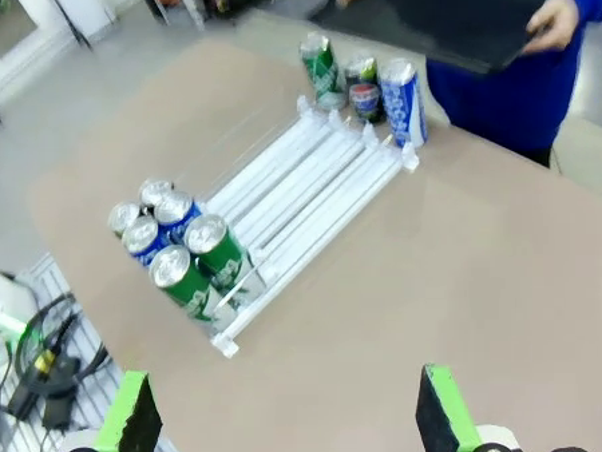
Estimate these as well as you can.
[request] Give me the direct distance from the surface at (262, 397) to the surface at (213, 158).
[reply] 0.438 m
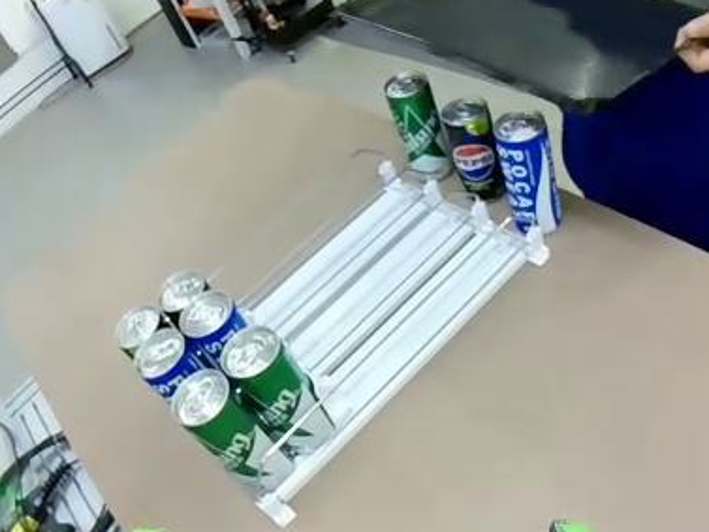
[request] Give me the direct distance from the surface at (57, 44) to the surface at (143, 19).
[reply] 0.718 m
